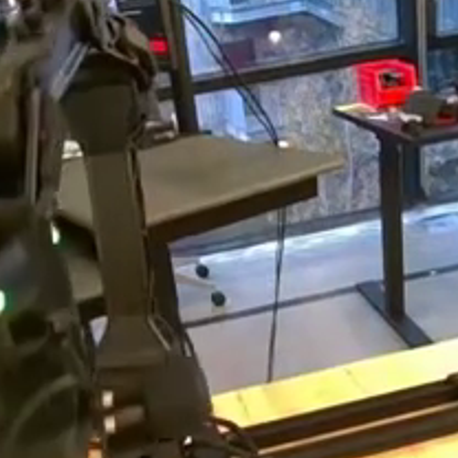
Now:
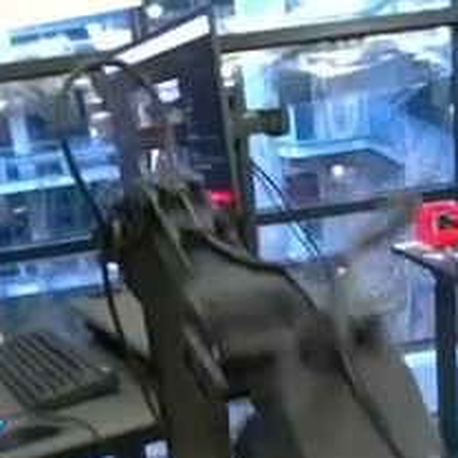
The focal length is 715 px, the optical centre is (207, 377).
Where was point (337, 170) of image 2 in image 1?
[274, 36]
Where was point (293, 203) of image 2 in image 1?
[229, 67]
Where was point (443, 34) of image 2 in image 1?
out of view
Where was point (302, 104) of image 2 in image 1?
out of view
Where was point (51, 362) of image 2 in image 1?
out of view
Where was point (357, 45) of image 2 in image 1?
out of view
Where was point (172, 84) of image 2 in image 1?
out of view
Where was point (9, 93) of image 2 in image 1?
out of view
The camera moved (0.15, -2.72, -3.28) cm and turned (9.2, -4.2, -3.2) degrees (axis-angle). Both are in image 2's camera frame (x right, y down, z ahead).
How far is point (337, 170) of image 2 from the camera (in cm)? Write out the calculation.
Same point in image 1: (274, 36)
Lens distortion: small
Without the rotation = (274, 36) rotated by (-9.2, 4.2, 3.2) degrees = (337, 171)
Disparity in y = 171 - 170 = 1 px, too small to triangulate
Estimated depth ≈ 370.4 cm
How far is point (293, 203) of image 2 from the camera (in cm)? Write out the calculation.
Same point in image 1: (229, 67)
Lens distortion: small
Without the rotation = (229, 67) rotated by (-9.2, 4.2, 3.2) degrees = (293, 197)
Disparity in y = 197 - 203 = -6 px, too small to triangulate
Estimated depth ≈ 372.8 cm
